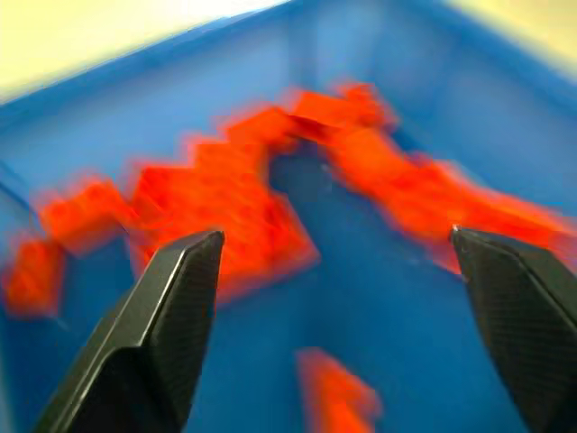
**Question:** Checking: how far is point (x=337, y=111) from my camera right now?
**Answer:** 18.4 cm

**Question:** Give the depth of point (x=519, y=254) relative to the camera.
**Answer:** 7.3 cm

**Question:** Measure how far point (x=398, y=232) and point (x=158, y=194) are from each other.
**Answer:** 10.8 cm

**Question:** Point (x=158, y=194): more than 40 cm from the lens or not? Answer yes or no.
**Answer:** No

